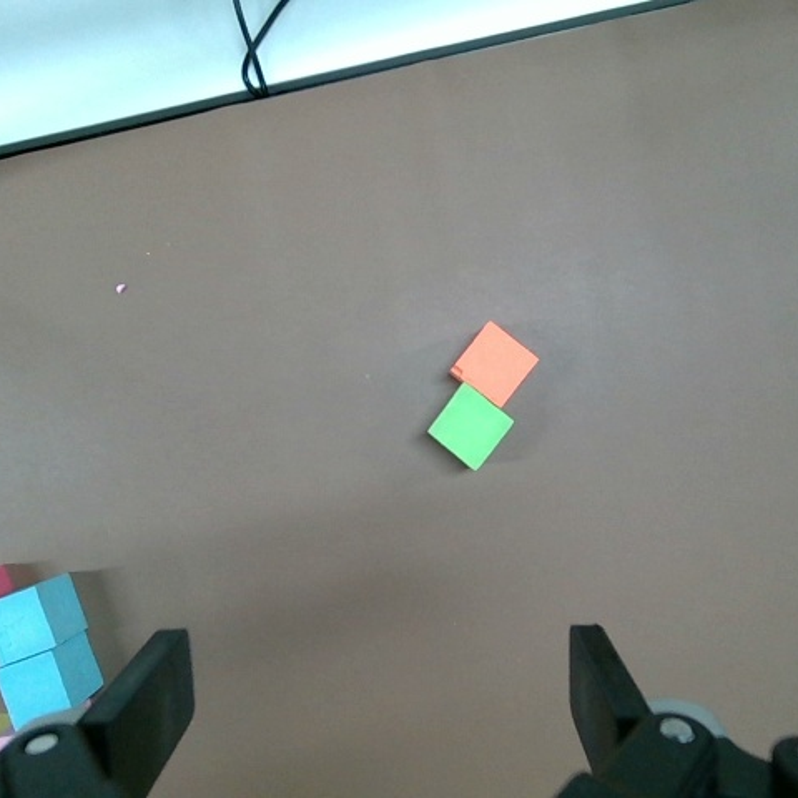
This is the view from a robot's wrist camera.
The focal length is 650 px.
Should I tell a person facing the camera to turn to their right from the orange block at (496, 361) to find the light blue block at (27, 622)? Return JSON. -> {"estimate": "yes"}
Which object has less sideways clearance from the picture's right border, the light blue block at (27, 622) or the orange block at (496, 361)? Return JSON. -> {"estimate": "the orange block"}
